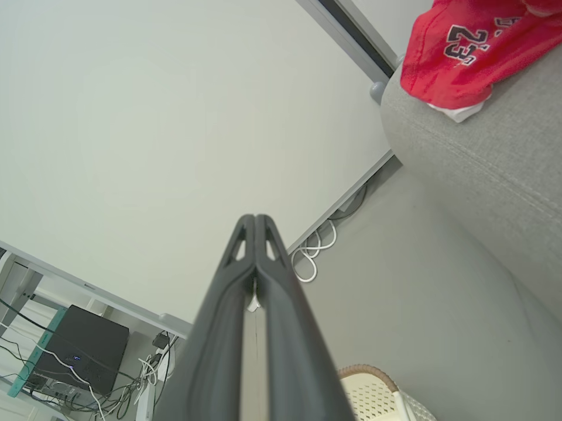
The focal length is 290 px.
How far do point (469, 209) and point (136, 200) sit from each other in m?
0.73

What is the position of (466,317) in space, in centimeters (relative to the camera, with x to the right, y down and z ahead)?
(31.8, 18.5, 51.4)

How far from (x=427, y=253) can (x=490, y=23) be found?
0.49 m

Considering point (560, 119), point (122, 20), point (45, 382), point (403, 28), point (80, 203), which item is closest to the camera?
point (560, 119)

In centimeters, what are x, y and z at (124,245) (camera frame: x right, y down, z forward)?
(-45.9, 10.5, 80.8)

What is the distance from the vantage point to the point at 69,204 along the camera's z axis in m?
0.72

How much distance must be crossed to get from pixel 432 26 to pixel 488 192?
0.16m

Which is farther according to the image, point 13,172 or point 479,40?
point 13,172

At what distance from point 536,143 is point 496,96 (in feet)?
0.20

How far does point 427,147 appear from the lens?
1.081ft

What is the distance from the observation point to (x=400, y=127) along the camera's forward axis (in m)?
0.39

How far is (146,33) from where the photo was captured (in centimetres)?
56.1

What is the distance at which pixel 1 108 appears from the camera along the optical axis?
1.896 feet

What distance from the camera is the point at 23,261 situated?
94.6 centimetres

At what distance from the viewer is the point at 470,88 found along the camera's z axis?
24.6cm

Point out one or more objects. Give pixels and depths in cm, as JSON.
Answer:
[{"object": "black computer tower", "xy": [78, 354], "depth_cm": 166.8}, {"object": "white desk", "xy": [64, 271], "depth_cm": 82.0}]

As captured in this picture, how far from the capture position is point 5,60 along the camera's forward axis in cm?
53.4

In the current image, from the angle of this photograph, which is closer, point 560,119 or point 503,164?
point 560,119
